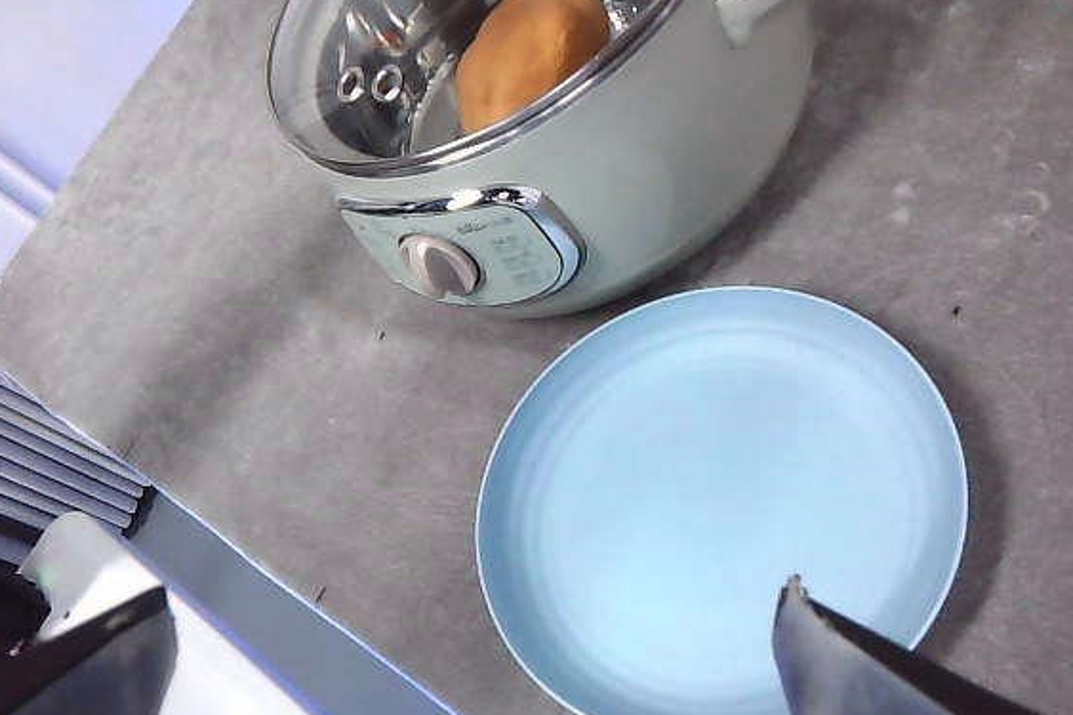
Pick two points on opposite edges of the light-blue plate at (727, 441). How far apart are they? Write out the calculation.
Physical size ≈ 19.8 cm
Edges: (517, 654), (922, 370)
Size in pixels = sqrt((922 - 517)^2 + (654 - 370)^2) = 495 px
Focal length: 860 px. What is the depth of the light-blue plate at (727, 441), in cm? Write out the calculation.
Distance from the camera = focal length * physical size / size in pixels = 860 * 19.8 / 495 = 34.4 cm
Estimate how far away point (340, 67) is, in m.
0.46
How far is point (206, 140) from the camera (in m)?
0.72
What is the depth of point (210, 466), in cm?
55.0
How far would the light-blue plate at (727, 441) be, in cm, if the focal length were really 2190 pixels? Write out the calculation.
Distance from the camera = focal length * physical size / size in pixels = 2190 * 19.8 / 495 = 87.6 cm
